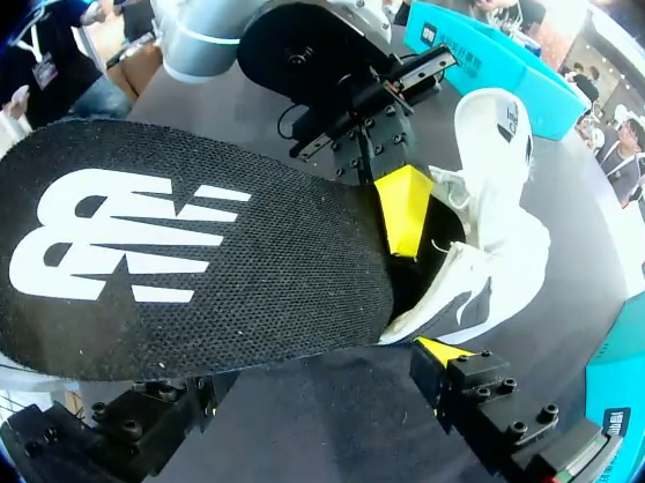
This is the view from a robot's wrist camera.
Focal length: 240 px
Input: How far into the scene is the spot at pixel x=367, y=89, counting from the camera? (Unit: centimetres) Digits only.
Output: 11.2
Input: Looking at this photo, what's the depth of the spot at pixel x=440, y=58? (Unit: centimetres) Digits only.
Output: 9.0
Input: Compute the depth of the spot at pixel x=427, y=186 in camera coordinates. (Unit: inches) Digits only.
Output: 4.1
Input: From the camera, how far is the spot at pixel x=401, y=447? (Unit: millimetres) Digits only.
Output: 139
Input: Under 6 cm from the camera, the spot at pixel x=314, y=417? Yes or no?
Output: no
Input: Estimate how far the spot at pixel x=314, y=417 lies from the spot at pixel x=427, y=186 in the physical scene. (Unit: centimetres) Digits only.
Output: 17.8
